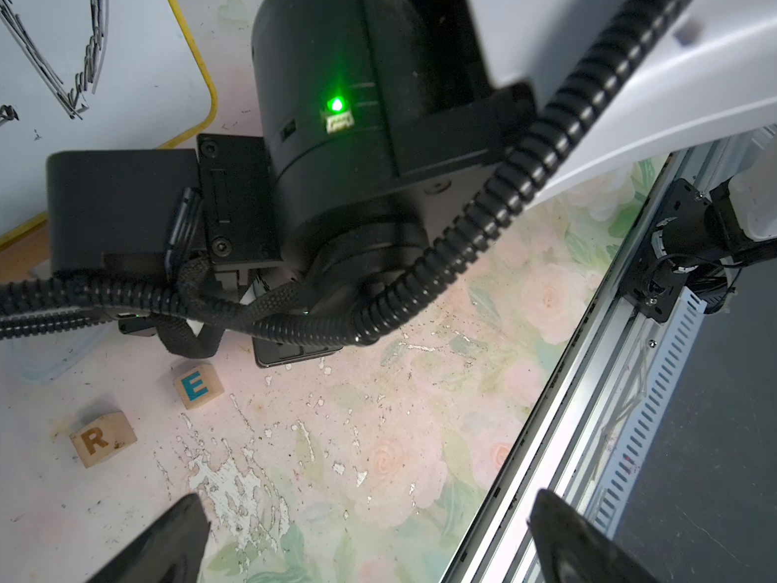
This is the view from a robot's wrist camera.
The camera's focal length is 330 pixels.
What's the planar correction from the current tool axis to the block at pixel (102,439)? 8.7 inches to the left, 5.1 inches down
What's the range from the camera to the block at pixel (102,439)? 10.9 inches
